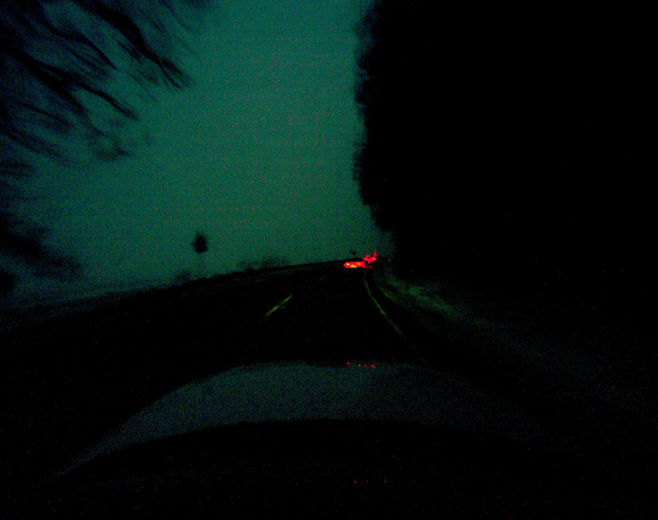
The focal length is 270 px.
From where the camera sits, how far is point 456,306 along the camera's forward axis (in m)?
8.57

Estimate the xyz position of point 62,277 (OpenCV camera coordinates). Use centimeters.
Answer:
(-1195, 76, 1179)

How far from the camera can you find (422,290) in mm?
12915

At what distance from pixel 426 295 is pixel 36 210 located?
13471mm

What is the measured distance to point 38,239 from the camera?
29.8 ft

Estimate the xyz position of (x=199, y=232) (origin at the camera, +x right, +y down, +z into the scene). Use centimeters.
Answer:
(-633, -132, 1299)

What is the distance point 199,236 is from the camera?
12.9 meters

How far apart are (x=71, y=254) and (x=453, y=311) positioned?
50.9ft

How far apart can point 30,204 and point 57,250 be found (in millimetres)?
3005

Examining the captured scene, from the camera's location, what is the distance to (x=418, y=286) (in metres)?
14.0

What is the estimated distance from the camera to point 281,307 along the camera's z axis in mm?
8447

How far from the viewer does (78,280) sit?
37.0 feet

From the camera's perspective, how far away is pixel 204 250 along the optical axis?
13.0m

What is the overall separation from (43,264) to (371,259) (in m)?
36.7

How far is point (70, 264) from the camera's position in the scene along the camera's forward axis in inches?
419

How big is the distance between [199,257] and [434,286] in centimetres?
1150

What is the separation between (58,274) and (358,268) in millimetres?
24126

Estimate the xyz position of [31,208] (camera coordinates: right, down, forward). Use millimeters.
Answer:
(-8253, -1420, 7260)
